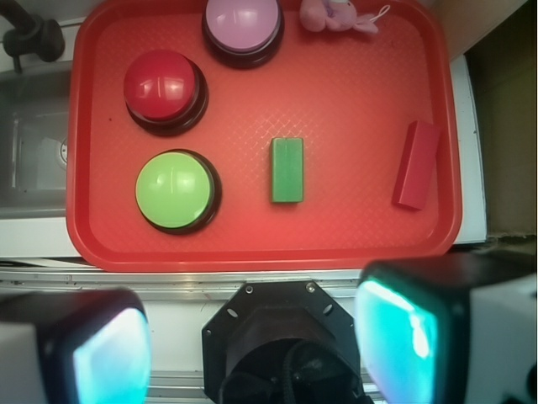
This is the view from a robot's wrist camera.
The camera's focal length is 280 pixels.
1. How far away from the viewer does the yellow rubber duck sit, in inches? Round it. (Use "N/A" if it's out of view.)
N/A
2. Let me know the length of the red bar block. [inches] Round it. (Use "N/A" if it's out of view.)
4 inches.
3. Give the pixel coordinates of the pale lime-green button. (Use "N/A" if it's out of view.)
[174, 191]
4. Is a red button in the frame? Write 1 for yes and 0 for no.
1
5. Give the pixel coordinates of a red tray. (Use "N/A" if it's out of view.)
[361, 214]
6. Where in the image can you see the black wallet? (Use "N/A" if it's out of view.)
N/A
